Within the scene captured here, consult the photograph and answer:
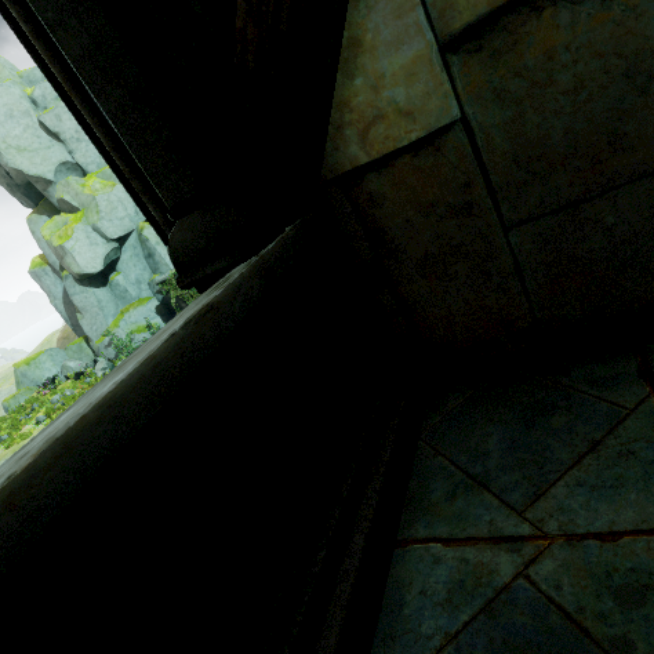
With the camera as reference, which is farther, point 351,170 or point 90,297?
point 90,297

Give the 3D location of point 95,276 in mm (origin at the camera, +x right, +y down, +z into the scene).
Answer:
(-14496, -3116, 29625)

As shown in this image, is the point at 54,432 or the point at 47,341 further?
the point at 47,341

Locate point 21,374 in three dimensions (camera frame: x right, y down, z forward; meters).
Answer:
(-19.27, 3.13, 29.82)

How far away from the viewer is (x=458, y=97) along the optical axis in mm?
1314

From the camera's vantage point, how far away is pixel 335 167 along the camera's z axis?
1554 mm

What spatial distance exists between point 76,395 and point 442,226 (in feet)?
84.5

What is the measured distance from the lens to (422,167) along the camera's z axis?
4.77 feet

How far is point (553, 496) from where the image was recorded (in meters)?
1.10

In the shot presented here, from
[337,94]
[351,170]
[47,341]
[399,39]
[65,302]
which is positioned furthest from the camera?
[47,341]

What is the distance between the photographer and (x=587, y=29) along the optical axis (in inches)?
44.6

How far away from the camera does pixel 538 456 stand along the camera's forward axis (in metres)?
1.23

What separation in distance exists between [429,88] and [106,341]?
31681mm

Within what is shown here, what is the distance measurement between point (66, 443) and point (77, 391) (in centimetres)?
2774

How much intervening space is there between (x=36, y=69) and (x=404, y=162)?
3867cm

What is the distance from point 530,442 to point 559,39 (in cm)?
113

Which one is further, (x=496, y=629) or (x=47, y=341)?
(x=47, y=341)

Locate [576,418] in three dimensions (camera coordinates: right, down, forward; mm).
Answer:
(763, 281, 1274)

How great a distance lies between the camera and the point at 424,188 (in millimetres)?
1486

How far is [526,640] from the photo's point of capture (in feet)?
2.83

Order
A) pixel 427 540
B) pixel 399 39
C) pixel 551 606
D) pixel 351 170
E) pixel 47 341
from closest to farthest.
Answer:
pixel 551 606 → pixel 427 540 → pixel 399 39 → pixel 351 170 → pixel 47 341

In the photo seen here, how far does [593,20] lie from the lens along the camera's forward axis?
1118mm

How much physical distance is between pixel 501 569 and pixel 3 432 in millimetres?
28710
